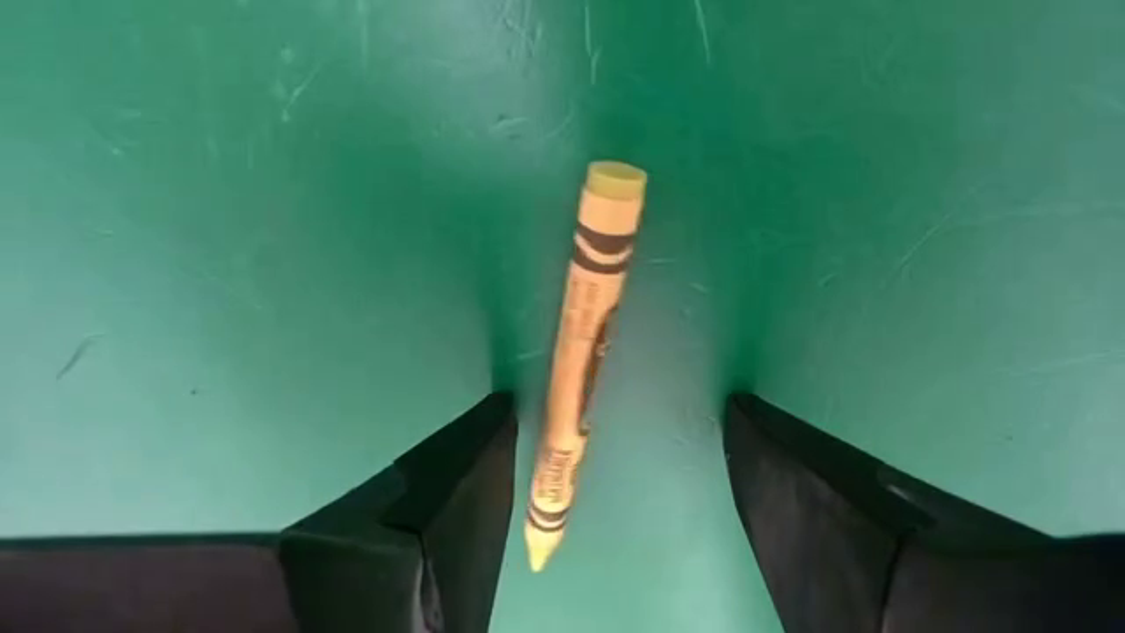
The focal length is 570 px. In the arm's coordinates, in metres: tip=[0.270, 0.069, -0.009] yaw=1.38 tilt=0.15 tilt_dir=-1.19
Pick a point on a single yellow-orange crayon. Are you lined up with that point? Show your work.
Single yellow-orange crayon: at (580, 368)
Going straight down, the gripper lands at: (620, 421)
Offset right in the picture ≈ -0.007 m
Offset up in the picture ≈ 0.013 m
Picture right, in the arm's axes = (cos(yaw), sin(yaw)) = (cos(1.38), sin(1.38)) = (0.190, 0.982)
Picture up, in the arm's axes = (-sin(yaw), cos(yaw)) = (-0.982, 0.190)
Move = offset right · picture right + offset up · picture up = -0.007 · (0.190, 0.982) + 0.013 · (-0.982, 0.190) = (-0.014, -0.004) m
New position = tip + move = (0.270, 0.069) + (-0.014, -0.004) = (0.256, 0.065) m
Length of the move = √((-0.014)² + (-0.004)²) = 0.015 m
Lined up (within 0.02 m)? 0.015 < 0.02, so yes
